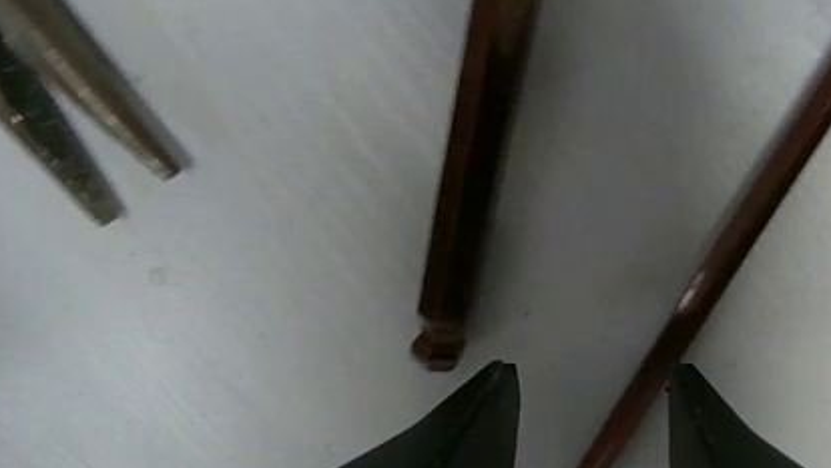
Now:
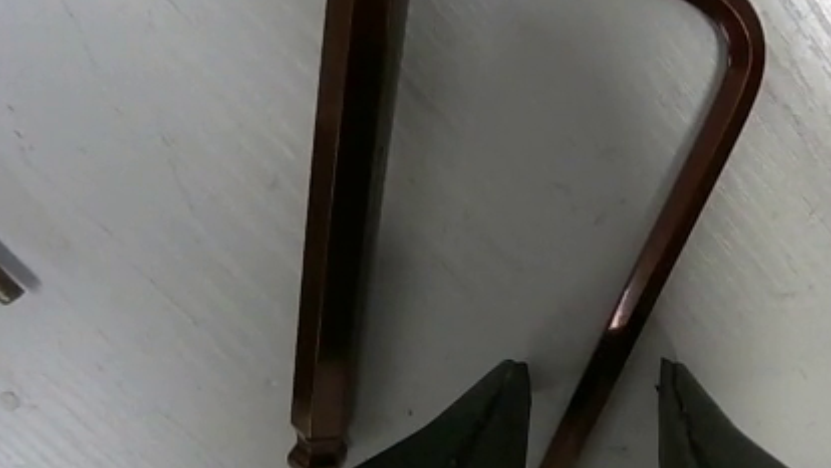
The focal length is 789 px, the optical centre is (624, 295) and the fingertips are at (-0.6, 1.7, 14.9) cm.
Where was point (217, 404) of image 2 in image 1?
[348, 292]
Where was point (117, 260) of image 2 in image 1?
[266, 145]
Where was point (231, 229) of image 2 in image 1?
[376, 123]
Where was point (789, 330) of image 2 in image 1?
out of view
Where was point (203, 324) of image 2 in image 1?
[341, 214]
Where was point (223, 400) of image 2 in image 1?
[354, 289]
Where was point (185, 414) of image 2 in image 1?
[316, 300]
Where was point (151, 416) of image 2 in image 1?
[285, 301]
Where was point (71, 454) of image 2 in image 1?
[208, 333]
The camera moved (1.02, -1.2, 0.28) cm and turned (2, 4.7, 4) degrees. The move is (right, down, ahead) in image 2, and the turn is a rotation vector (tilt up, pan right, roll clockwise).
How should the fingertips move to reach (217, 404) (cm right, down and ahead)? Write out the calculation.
In image 1: (348, 292)
Lens distortion: small
Without the rotation = (348, 292) rotated by (-2, -4.7, -4) degrees = (274, 342)
Disparity in y = 342 - 404 = -62 px
Pixels from centre = 342 - 295 = 47 px
Depth = (focal length * move down - pixels from centre * move ahead) / disparity = (789 * (-1.2) - 47 * 0.28) / (-62) = (-946.8 - 13.16) / (-62) = -959.96 / (-62) = 15.5 cm
Right of the camera = (x - centre x) * depth / focal length = (217 - 624) * 15.5 / 789 = -8.0 cm
Down from the camera = (y - centre y) * depth / focal length = (404 - 295) * 15.5 / 789 = 2.1 cm
Offset = (right, down, depth) - fingertips = (-8.0, 2.1, 15.5) - (-0.6, 1.7, 14.9) = (-7.4, 0.4, 0.6) cm
Between the fingers? no
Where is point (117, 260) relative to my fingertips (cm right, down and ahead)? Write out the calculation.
In image 1: (266, 145)
Lens distortion: small
Without the rotation = (266, 145) rotated by (-2, -4.7, -4) degrees = (178, 196)
Disparity in y = 196 - 260 = -64 px
Pixels from centre = 196 - 295 = -99 px
Depth = (focal length * move down - pixels from centre * move ahead) / disparity = (789 * (-1.2) - (-99) * 0.28) / (-64) = (-946.8 - (-27.72)) / (-64) = -919.08 / (-64) = 14.4 cm
Right of the camera: about -9.4 cm
Down from the camera: about -0.6 cm
Offset = (right, down, depth) - fingertips = (-9.4, -0.6, 14.4) - (-0.6, 1.7, 14.9) = (-8.8, -2.3, -0.5) cm
Between the fingers? no
